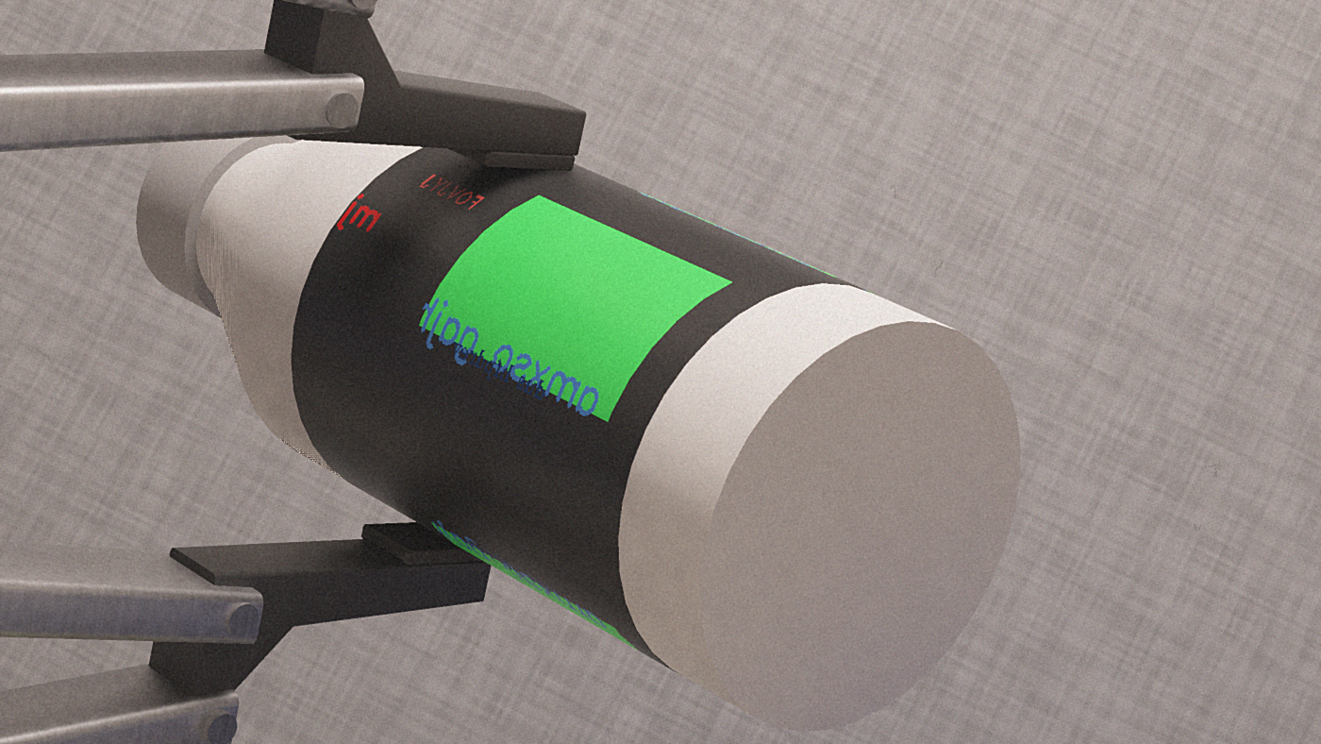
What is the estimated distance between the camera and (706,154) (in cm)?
69.8

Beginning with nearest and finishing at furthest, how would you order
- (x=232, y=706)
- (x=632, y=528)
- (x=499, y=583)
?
(x=632, y=528)
(x=232, y=706)
(x=499, y=583)

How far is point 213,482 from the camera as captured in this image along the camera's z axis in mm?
680

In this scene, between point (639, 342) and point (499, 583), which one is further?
point (499, 583)

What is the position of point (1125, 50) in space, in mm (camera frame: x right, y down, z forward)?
(95, -65, 703)

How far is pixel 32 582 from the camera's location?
0.416 meters

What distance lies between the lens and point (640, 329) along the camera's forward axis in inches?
16.37

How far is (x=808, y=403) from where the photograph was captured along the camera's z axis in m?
0.402

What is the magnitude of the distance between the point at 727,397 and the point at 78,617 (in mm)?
85

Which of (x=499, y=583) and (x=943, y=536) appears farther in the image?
(x=499, y=583)

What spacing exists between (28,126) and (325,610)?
8.7cm

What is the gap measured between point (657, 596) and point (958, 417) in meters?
0.044

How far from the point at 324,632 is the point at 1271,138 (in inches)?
8.45

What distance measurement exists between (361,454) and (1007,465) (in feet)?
0.281

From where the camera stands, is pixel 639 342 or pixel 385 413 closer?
pixel 639 342

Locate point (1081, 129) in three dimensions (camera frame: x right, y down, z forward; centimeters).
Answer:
(8.5, -4.9, 69.9)

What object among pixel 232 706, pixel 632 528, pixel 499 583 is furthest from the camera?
pixel 499 583

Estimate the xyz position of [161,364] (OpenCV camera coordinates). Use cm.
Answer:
(-9.9, -0.1, 68.6)

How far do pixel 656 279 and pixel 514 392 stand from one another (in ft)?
0.073

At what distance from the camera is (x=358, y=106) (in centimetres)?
42.4

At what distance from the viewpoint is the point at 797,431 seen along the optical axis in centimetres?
40.2

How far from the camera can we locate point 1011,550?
67.6cm

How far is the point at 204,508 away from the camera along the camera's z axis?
0.678 m
